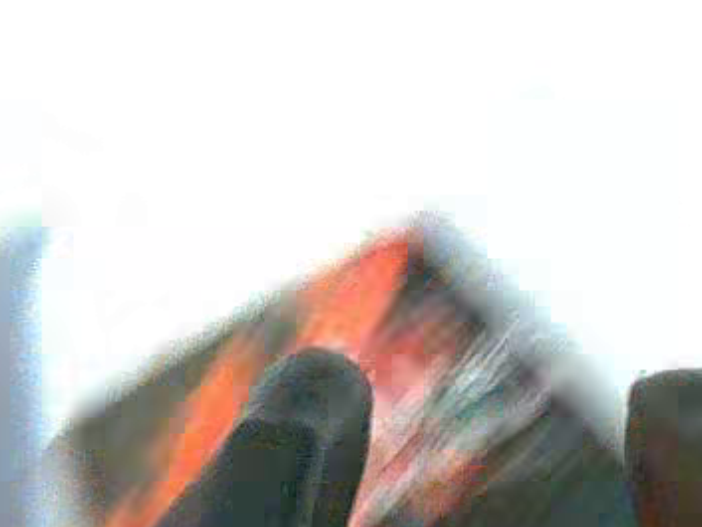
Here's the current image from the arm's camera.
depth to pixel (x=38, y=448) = 259 millimeters
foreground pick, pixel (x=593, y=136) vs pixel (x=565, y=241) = pixel (x=565, y=241)
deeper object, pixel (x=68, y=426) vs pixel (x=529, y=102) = pixel (x=529, y=102)
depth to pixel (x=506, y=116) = 335 millimeters
